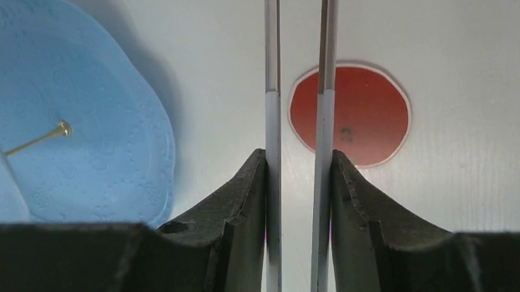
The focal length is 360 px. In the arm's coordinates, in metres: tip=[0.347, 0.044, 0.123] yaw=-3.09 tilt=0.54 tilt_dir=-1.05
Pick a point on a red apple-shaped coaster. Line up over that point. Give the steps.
Red apple-shaped coaster: at (371, 120)
Where the gripper would land: (345, 77)
Error right in the picture ≈ 0.019 m
Error up in the picture ≈ -0.031 m
Picture right, in the arm's axes = (cos(yaw), sin(yaw)) = (cos(-3.09), sin(-3.09)) = (-0.999, -0.052)
Picture up, in the arm's axes = (-sin(yaw), cos(yaw)) = (0.052, -0.999)
Move = error right × picture right + error up × picture up = 0.019 × (-0.999, -0.052) + (-0.031) × (0.052, -0.999) = (-0.021, 0.030) m
Goal = tip + move = (0.347, 0.044) + (-0.021, 0.030) = (0.326, 0.074) m
Distance to move = √((-0.021)² + 0.030²) = 0.037 m
Lined up to begin with (within 0.02 m)? 0.037 ≥ 0.02, so no
